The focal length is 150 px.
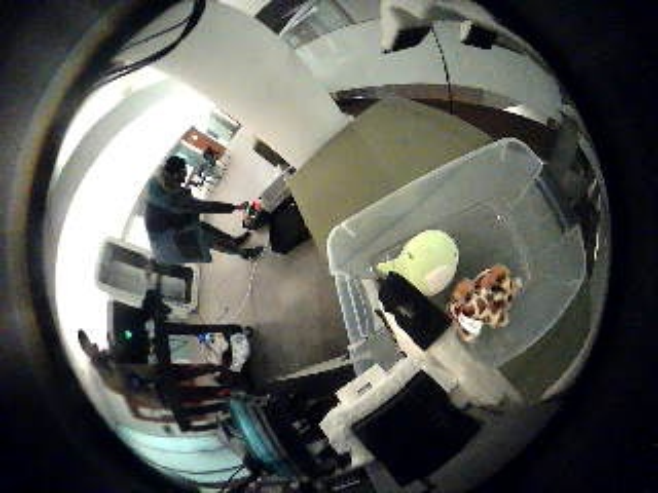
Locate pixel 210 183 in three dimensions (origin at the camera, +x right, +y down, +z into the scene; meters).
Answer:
(-4.427, -2.250, 4.831)

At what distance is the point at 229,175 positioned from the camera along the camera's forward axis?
157.47 inches

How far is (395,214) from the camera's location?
30.9 centimetres

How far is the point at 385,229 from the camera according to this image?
0.343 m

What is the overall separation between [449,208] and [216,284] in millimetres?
2842

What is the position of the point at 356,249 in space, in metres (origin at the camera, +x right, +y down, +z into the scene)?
(0.072, 0.017, 0.366)

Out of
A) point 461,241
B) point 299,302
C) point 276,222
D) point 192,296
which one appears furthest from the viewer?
point 192,296

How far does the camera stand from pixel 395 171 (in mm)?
482

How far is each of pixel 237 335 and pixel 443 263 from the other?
1.496 metres

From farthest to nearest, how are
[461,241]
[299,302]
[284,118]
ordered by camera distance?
1. [299,302]
2. [284,118]
3. [461,241]

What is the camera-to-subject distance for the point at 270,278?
4.870 feet

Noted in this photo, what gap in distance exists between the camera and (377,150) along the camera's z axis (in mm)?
557

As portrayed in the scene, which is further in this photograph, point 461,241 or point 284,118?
point 284,118

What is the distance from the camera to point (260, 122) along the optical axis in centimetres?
67.6

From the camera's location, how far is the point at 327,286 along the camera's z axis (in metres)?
1.113

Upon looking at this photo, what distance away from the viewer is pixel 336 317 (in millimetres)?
1002

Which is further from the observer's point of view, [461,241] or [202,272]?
[202,272]

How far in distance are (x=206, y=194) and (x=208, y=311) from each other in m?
4.904

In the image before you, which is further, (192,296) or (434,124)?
(192,296)

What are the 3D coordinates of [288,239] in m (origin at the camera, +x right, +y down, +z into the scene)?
(-0.329, -0.028, 1.337)

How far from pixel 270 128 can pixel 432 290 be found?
3.357 feet

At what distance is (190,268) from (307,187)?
3.919 m

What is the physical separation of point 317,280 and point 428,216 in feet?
3.199
